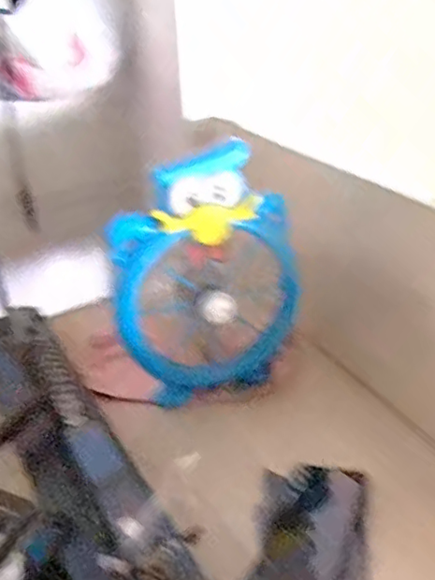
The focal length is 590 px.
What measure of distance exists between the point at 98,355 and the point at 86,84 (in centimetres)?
45.7

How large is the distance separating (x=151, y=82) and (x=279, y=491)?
0.897m

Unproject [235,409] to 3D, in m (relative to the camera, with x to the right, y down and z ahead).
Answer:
(0.023, 0.153, 0.745)

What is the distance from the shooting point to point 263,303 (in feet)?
2.398

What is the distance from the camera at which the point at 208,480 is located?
72.5 centimetres

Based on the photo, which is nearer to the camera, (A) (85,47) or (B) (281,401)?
(B) (281,401)

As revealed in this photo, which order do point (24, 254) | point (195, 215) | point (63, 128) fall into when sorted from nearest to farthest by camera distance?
point (195, 215) → point (63, 128) → point (24, 254)

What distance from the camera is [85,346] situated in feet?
2.687

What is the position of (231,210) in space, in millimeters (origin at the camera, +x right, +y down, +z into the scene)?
(15, -87, 646)

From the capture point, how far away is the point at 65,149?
1243 millimetres

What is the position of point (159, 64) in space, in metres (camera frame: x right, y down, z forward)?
(-0.115, -0.447, 1.194)

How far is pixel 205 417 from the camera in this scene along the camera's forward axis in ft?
2.443

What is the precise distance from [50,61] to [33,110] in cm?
17.5

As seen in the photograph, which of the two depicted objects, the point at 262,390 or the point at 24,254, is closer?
the point at 262,390

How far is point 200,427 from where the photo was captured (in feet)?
2.438

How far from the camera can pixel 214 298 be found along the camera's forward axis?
68.4 cm

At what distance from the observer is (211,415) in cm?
74.5

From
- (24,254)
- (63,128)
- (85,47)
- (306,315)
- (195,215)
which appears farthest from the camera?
(24,254)

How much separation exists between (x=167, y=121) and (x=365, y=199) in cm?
73.6

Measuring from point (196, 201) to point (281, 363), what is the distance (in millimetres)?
240

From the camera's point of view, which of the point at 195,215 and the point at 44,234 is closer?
the point at 195,215

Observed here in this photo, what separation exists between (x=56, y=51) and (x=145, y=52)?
335 millimetres

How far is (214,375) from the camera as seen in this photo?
74.6cm
